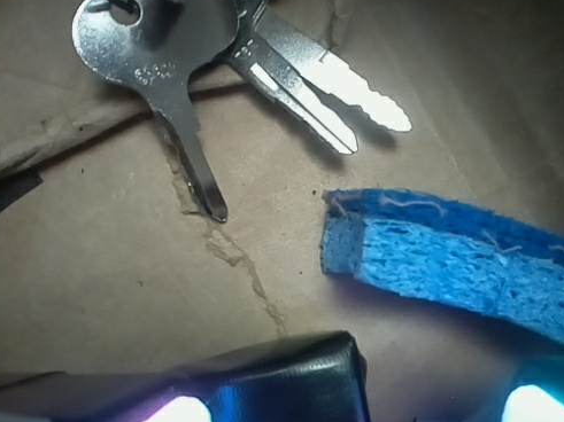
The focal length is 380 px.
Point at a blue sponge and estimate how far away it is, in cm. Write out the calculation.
Position in the image: (411, 244)
Endpoints: (470, 309), (498, 216)
Size in pixels = √((498 - 470)² + (309 - 216)²) = 97 px
True size ≈ 1.8 cm
Distance from the camera = focal length × true size / size in pixels = 380 × 1.8 / 97 = 7.1 cm
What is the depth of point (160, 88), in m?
0.075
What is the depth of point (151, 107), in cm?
7.9
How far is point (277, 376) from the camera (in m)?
0.071
